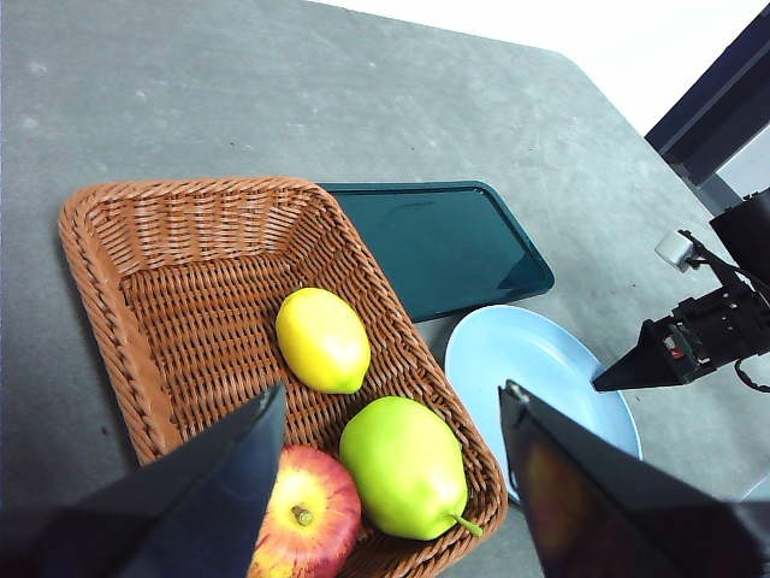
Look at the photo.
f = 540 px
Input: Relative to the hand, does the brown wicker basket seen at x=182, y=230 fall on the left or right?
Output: left
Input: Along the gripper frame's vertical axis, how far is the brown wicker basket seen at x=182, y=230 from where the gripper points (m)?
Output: down by 0.026 m
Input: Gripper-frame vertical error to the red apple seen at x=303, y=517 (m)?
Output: down by 0.125 m
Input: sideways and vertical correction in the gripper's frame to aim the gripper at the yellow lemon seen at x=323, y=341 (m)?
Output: left by 0.046 m, then down by 0.081 m
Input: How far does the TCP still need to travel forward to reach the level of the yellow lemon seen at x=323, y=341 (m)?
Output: 0.201 m
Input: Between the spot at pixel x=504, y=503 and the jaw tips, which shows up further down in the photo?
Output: the spot at pixel x=504, y=503
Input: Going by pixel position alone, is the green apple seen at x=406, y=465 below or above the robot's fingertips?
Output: below
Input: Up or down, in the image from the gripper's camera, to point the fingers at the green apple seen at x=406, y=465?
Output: down
